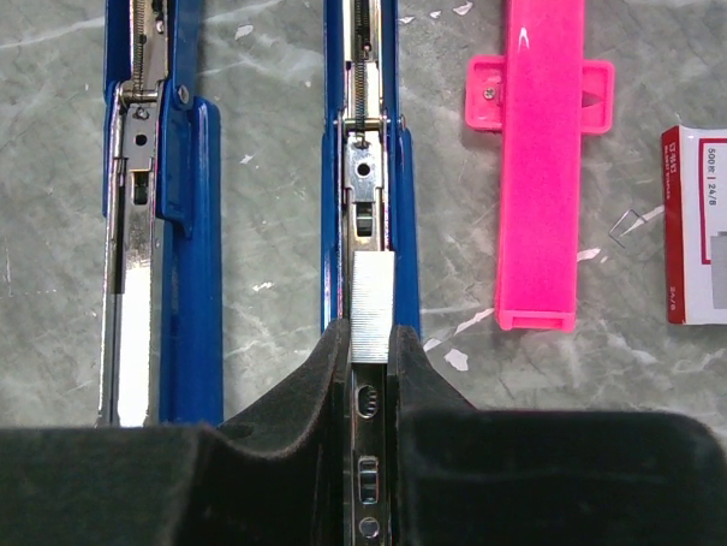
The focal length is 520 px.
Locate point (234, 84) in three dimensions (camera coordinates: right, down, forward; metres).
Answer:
(-0.047, -0.070, 0.196)

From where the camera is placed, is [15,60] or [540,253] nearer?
[540,253]

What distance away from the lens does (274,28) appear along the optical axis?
0.644 feet

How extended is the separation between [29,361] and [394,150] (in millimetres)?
153

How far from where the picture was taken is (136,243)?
0.168 metres

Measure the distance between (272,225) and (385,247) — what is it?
0.171 ft

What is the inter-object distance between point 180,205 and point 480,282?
105mm

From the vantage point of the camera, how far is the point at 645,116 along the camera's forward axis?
0.594 ft

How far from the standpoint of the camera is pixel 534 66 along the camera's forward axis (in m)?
0.168

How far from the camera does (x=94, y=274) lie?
19.7 centimetres

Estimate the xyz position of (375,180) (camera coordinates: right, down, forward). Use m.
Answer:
(0.004, -0.029, 0.162)

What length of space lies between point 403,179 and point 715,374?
12.9 centimetres

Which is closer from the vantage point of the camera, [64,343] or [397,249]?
[397,249]

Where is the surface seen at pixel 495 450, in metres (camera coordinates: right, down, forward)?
(0.008, 0.011, 0.032)

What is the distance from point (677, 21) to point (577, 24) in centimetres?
4.9

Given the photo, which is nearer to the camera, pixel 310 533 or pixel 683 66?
pixel 310 533

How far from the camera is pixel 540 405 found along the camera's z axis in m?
0.179

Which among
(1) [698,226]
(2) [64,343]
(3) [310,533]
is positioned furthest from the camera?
(2) [64,343]

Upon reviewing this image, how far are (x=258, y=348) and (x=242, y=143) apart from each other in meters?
0.075

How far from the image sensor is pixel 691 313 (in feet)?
0.541

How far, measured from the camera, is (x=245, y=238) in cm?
19.2

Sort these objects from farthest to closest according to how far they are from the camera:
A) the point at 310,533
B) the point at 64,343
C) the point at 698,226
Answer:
the point at 64,343 → the point at 698,226 → the point at 310,533

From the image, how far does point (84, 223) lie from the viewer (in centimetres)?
19.9
